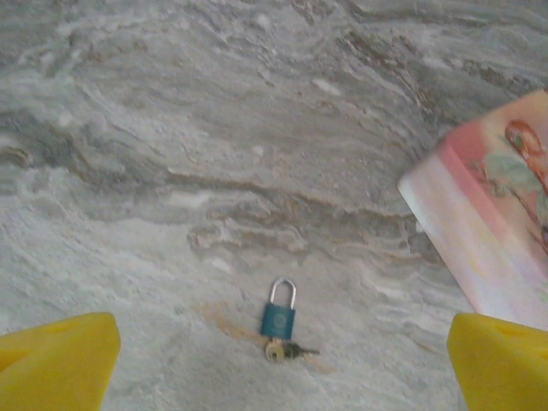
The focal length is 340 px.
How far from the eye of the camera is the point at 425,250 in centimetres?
32.2

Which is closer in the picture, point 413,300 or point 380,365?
point 380,365

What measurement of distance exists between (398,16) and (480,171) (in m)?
0.280

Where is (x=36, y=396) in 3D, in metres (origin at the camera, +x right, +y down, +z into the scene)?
(-0.047, 0.037, 0.065)

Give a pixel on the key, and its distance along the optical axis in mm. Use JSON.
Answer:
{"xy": [278, 350], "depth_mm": 267}

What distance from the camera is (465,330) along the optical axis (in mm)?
86

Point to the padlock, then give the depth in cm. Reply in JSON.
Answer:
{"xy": [278, 318], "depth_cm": 26.7}

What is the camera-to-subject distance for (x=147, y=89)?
0.328 m

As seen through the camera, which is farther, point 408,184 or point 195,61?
point 195,61

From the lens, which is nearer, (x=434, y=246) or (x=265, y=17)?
(x=434, y=246)

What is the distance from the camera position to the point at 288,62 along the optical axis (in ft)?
1.219

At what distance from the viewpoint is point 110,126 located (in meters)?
0.308

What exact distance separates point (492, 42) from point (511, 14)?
3.04 inches

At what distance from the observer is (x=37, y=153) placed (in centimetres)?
28.7

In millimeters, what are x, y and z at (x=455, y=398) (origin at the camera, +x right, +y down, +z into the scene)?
(149, 162, 279)

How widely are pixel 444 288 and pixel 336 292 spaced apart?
0.107 meters

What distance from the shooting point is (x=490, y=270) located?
0.896ft

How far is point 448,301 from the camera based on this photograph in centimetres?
30.8

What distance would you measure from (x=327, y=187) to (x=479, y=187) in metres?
0.128
